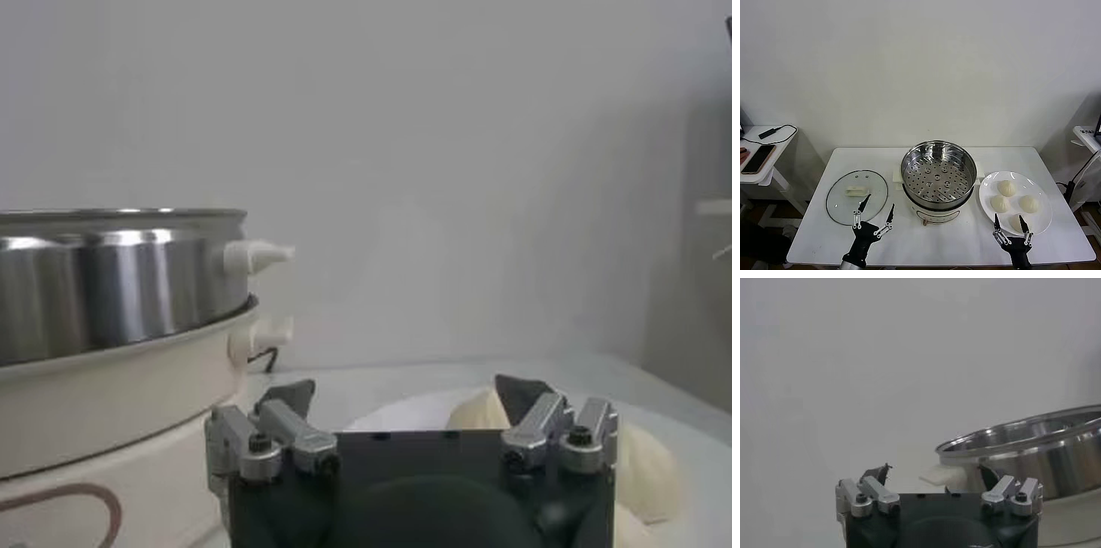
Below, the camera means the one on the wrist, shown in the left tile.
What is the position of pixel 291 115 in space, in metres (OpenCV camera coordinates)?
(-0.102, -0.220, 0.691)

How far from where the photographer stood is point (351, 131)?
698 mm

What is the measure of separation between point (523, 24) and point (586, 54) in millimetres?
105

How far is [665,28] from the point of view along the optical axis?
28.15 inches

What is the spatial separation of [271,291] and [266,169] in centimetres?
17.1

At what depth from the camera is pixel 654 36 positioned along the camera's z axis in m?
0.715

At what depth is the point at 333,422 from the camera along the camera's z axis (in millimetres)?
518

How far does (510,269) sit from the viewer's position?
2.378 feet

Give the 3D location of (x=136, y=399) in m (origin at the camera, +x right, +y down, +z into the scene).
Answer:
(-0.130, 0.072, 0.284)

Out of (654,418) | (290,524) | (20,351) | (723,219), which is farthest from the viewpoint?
(723,219)

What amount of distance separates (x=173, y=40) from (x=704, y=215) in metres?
0.744

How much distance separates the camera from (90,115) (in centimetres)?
68.1

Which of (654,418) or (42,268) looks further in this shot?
(654,418)

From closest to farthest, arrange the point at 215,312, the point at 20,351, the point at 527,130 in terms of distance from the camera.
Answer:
the point at 20,351 → the point at 215,312 → the point at 527,130

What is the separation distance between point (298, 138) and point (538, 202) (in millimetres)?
362

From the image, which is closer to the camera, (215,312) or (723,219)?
(215,312)

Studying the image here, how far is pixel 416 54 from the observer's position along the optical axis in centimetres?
69.3

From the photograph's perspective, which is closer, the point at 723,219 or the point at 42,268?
the point at 42,268

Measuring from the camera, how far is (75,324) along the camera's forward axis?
264 mm

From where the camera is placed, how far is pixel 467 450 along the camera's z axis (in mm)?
152

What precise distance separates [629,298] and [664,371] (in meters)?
0.136

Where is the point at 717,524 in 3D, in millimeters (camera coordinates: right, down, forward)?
(220, 157, 289)

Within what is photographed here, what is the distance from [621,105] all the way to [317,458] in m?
0.766
